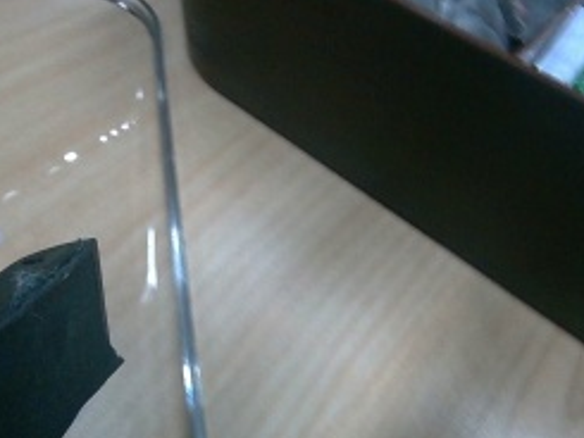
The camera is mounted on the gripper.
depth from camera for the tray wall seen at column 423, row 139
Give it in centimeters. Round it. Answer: 13 centimeters.
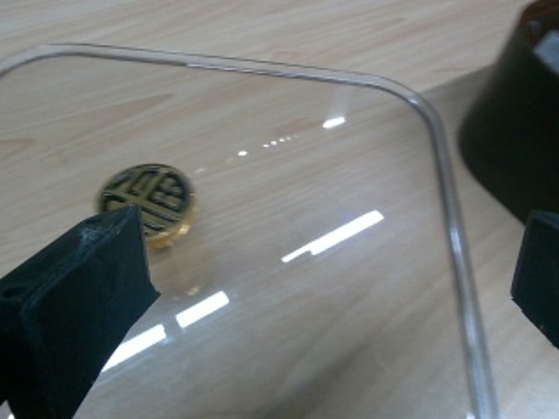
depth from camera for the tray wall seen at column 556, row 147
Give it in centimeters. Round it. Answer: 14 centimeters.
